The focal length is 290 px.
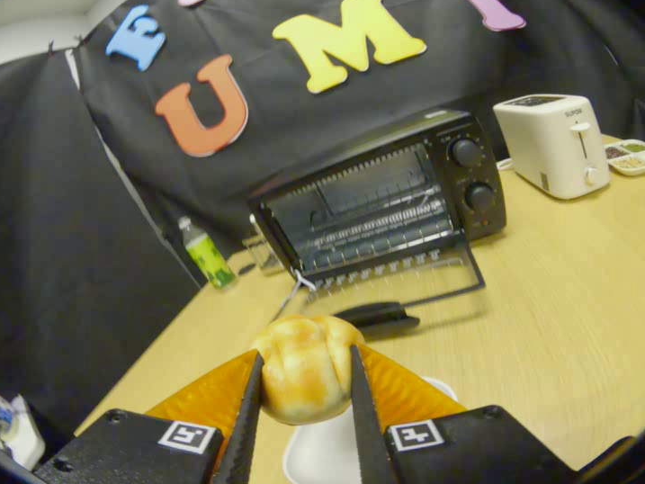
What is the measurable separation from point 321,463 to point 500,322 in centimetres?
21.5

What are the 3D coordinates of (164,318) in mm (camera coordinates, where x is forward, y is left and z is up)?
(820, 506, -285)

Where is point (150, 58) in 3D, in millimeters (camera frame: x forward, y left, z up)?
(680, 573, 725)

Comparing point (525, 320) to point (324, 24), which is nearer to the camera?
point (525, 320)

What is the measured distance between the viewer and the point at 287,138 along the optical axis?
28.26 inches

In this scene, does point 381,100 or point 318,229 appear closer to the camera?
point 318,229

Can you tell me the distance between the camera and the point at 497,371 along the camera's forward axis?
18.9 cm

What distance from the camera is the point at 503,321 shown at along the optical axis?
9.24 inches

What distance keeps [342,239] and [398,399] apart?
389mm

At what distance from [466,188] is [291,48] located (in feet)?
2.147

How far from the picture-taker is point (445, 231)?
1.233ft

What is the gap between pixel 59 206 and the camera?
62.0cm

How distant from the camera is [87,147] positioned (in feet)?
2.341

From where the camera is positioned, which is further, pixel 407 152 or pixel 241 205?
pixel 241 205

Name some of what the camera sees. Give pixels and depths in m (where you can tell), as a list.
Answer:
- golden bread roll (304, 369): 0.119 m
- green bottle (208, 255): 0.594 m
- wooden table (587, 313)
- white plate (328, 457): 0.173 m
- small compartment dish (634, 157)
- black toaster oven (380, 201)

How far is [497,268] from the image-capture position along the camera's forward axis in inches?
11.97

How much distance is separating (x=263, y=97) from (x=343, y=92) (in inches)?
8.47

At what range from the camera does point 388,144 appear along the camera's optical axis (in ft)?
1.064
